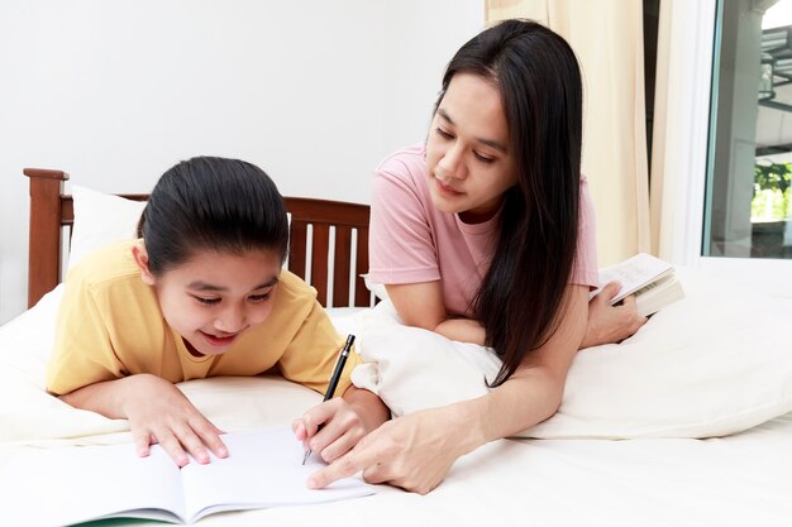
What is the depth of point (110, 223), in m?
1.771
